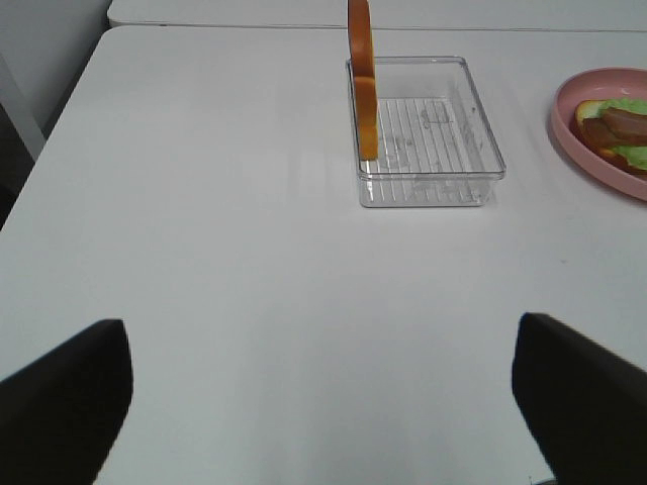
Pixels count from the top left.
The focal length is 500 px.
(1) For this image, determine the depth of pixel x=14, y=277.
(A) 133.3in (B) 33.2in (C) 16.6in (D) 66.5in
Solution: (C) 16.6in
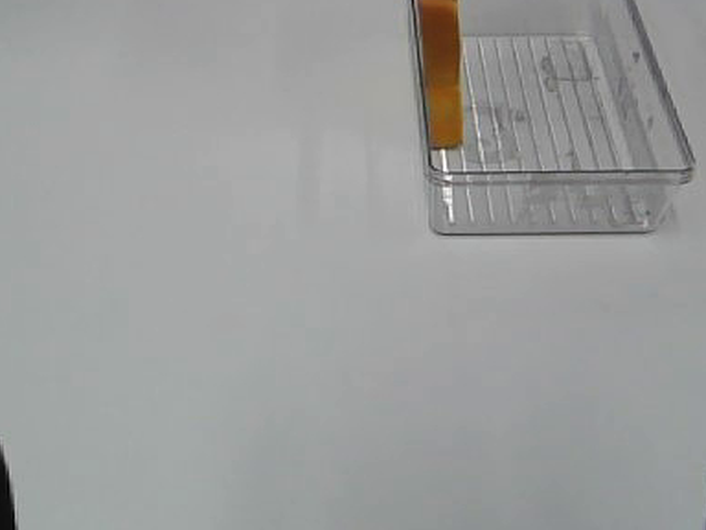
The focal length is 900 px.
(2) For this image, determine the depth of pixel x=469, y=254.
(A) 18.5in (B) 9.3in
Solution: (A) 18.5in
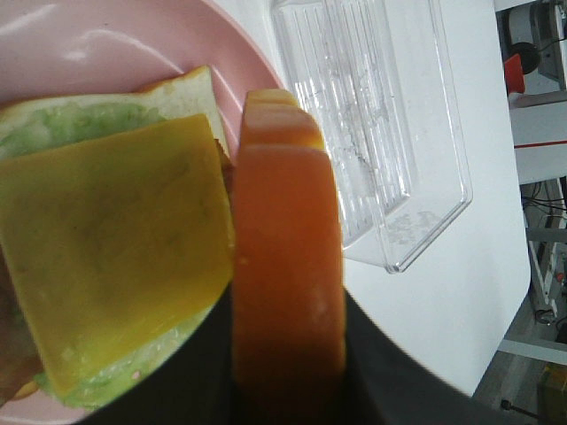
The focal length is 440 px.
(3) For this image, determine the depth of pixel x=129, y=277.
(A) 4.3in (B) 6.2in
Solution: (B) 6.2in
